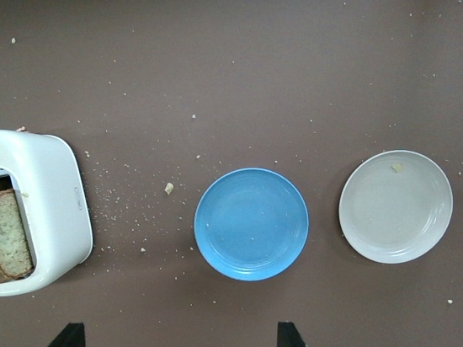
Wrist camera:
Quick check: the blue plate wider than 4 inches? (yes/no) yes
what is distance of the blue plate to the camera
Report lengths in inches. 22.8 inches
